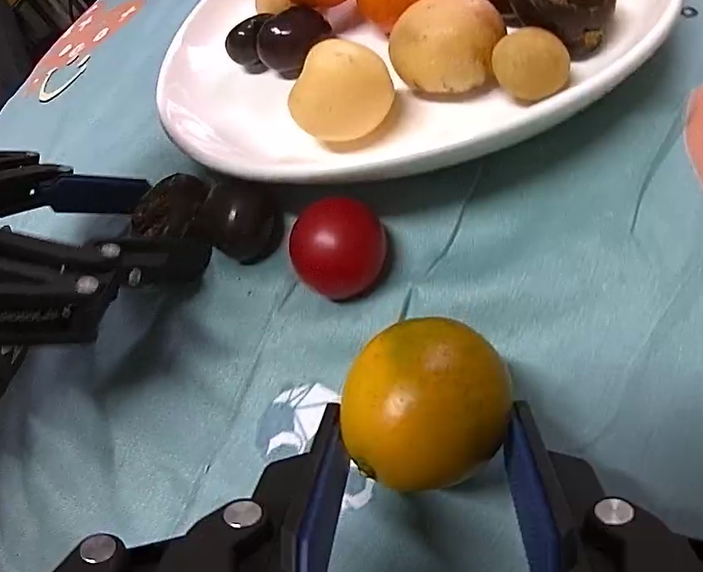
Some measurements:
Which is closer to where the photo was taken from, pixel 669,539 or the teal-clothed table at 603,288? pixel 669,539
In terms of depth, which comes first from the camera: pixel 79,207 or pixel 92,221? pixel 79,207
How far from the camera would you say pixel 230,564 is (cm)? Just the number. 6.6
Please verify whether the lens is less than 9 cm from pixel 128,479. No
What's the as-the-crow-flies distance from pixel 374,209 to the teal-clothed table at 603,288 (cm)? Just the number. 8.3
What is the direct line distance between pixel 128,479 and pixel 92,221 (cm)? Just the number. 14.4
In the actual world, pixel 230,564 is how far from pixel 79,207 (cm)? Just the number. 19.9
